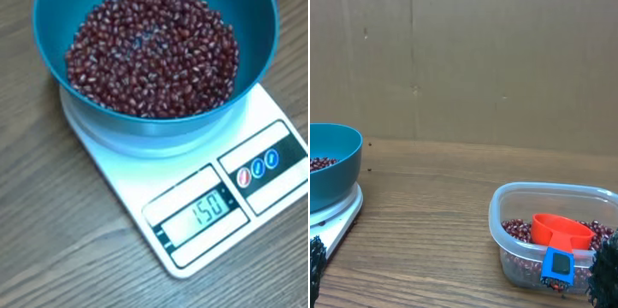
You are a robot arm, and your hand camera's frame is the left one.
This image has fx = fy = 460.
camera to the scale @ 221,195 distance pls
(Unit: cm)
35 cm
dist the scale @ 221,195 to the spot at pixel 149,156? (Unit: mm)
63 mm
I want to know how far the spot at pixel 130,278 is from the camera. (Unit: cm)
35 cm
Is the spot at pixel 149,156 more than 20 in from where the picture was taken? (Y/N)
N
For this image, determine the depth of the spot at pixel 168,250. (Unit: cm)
34 cm
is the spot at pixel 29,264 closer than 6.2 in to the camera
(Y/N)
N
